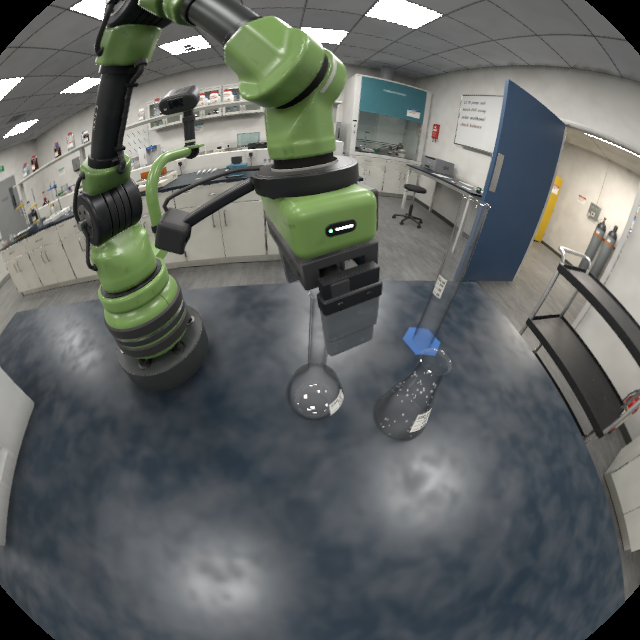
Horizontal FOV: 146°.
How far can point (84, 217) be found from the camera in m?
0.188

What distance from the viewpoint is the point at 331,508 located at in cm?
24.7

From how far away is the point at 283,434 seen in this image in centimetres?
32.1

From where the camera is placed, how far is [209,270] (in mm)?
2075

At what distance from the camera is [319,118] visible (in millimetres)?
107

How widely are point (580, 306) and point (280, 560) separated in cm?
432.2

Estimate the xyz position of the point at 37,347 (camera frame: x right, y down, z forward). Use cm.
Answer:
(-75.4, 7.3, 35.5)

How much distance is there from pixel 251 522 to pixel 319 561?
0.095m

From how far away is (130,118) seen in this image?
2853 millimetres

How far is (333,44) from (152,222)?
4294 millimetres

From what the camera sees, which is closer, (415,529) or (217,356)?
(415,529)

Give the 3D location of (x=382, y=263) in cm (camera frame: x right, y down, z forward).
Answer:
(60.0, -54.2, 231.3)

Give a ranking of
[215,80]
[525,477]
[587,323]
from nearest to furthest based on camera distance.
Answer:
1. [525,477]
2. [587,323]
3. [215,80]

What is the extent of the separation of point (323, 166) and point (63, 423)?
560 mm

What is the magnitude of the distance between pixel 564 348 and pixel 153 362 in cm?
167.4

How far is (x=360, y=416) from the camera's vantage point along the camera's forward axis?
34.8 cm

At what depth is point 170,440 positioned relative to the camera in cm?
29.0

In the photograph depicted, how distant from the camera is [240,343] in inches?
17.27

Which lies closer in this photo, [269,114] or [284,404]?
[269,114]

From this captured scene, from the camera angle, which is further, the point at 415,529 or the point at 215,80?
the point at 215,80

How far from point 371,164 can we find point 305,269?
4761mm

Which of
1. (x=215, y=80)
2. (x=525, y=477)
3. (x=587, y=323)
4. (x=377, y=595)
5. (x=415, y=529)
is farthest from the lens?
(x=215, y=80)

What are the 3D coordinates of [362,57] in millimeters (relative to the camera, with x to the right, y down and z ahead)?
(726, -4481, 2536)
